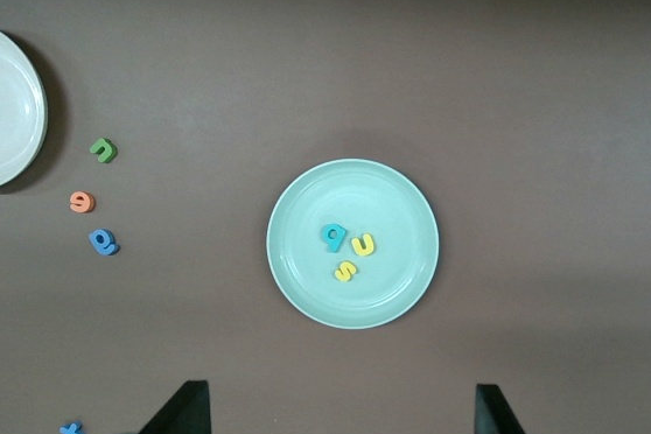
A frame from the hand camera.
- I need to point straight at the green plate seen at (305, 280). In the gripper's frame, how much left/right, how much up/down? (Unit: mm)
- Left: 71 mm; down: 46 mm
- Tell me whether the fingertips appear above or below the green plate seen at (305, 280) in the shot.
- Below
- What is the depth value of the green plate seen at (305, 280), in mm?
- Approximately 544 mm
